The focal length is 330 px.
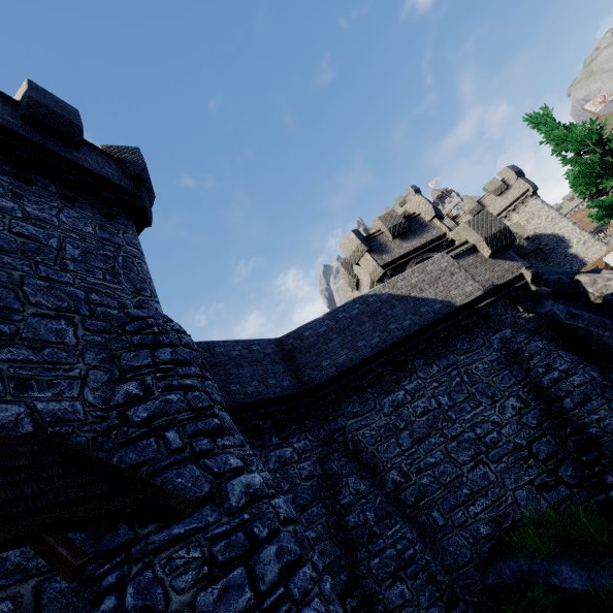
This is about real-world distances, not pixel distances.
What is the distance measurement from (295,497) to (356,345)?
18.9 feet

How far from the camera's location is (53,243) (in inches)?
280

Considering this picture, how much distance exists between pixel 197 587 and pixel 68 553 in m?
1.66

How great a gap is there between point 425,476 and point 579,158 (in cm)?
1179

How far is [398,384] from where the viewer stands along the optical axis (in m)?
12.5

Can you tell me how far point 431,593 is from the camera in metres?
8.18

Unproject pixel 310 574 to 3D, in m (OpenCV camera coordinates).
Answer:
(0.05, 4.02, 4.91)

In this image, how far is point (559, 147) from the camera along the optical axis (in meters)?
11.7

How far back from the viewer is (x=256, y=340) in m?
12.7

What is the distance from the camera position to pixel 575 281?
1397cm

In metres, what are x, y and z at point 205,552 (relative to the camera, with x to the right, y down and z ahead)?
(-1.30, 3.18, 4.21)

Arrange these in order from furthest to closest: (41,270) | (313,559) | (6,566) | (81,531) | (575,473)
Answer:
(575,473) → (41,270) → (313,559) → (81,531) → (6,566)

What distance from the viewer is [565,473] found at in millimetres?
10428

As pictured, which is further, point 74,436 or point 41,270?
point 41,270

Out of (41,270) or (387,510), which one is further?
(387,510)

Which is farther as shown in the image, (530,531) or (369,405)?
(369,405)

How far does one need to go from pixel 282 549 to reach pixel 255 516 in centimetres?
59

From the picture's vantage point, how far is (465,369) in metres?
12.4

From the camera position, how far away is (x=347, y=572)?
8.86 meters

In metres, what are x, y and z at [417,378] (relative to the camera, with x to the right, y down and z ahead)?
(4.18, 2.72, 12.50)

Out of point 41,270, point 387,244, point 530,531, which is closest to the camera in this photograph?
point 41,270

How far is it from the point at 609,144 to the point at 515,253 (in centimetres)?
664

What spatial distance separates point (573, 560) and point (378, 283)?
1461 centimetres
